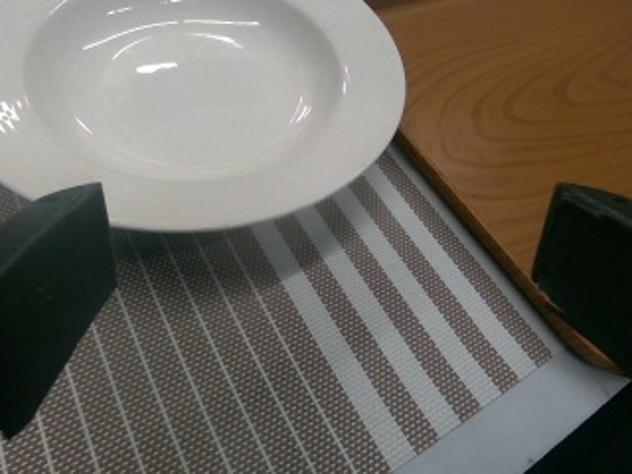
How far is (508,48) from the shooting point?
30.1 cm

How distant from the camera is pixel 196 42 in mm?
247

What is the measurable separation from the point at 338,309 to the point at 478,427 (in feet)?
0.23

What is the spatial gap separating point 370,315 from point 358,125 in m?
0.09

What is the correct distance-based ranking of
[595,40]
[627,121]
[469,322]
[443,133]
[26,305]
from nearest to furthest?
1. [26,305]
2. [469,322]
3. [443,133]
4. [627,121]
5. [595,40]

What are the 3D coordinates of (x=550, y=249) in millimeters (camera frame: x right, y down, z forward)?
(45, 2, 85)

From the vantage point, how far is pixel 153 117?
0.21 m

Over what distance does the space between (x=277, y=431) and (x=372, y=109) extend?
0.483 feet

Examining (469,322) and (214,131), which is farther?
(214,131)

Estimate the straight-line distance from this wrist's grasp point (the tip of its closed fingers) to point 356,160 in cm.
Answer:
8.4

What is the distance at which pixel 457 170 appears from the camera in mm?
234

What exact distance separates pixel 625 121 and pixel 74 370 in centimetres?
33.4

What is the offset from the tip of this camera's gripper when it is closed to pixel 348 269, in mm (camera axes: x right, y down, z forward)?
(15, 19, 87)

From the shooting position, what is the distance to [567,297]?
0.272 feet

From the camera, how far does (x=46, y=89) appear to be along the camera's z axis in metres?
0.20

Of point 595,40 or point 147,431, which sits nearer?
point 147,431

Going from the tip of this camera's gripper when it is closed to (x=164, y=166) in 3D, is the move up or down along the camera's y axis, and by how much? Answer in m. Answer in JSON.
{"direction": "up", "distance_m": 0.029}

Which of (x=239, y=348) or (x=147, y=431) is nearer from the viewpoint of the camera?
(x=147, y=431)

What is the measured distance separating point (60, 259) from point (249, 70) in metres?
0.20

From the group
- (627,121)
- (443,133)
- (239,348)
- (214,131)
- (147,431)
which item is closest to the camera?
(147,431)

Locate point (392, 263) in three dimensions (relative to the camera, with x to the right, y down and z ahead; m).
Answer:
(0.035, 0.012, 0.200)

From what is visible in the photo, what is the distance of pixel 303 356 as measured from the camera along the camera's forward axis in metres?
0.17

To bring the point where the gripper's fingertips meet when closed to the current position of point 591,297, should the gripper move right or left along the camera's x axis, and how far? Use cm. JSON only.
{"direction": "right", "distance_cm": 4.9}

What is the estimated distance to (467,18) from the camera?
31.3 centimetres

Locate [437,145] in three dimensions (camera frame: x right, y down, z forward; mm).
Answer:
(67, -51, 241)

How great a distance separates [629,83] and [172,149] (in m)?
0.31

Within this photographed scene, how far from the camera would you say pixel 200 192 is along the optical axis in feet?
0.55
